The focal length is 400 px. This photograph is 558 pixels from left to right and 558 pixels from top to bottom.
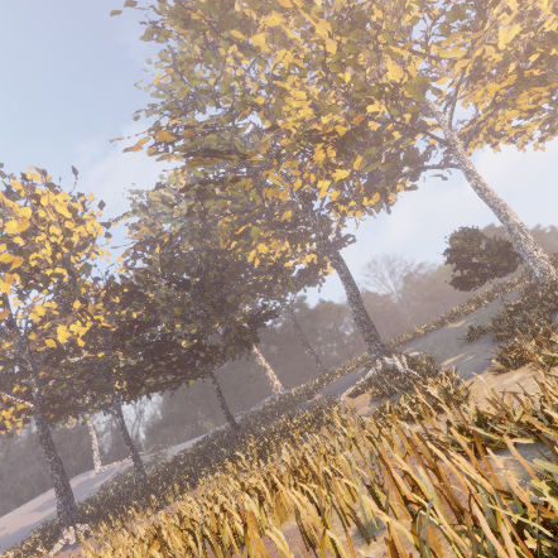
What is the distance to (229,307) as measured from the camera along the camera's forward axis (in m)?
34.0

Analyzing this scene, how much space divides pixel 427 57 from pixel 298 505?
95.4 feet

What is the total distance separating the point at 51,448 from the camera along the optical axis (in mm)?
36400

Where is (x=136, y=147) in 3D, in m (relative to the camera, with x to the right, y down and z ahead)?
(-10.21, -9.46, 28.14)

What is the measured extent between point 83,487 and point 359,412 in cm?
6710

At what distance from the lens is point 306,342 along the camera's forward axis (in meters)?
51.0

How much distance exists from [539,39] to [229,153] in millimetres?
21130

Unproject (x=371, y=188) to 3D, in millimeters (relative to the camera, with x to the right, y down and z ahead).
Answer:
(8112, -8064, 36287)

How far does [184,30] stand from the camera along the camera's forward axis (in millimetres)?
34986

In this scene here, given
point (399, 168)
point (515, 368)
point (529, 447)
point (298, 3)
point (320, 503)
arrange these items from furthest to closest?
point (399, 168) → point (298, 3) → point (515, 368) → point (529, 447) → point (320, 503)

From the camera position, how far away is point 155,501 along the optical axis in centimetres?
2813

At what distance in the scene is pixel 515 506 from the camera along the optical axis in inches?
218

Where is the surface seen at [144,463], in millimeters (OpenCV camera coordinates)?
(-20421, 27788, 60202)

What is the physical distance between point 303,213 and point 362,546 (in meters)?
32.7

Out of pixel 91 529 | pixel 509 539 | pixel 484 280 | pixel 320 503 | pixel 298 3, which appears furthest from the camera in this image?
pixel 91 529

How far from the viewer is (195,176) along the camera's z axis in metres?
35.2

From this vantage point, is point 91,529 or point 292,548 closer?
point 292,548

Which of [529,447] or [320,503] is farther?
[529,447]

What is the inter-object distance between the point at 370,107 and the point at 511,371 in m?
23.5

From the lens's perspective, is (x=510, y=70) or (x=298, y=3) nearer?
(x=298, y=3)

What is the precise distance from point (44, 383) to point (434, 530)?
44654 millimetres

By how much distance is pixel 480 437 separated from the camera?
8845 mm

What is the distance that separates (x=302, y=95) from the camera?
29.5 m
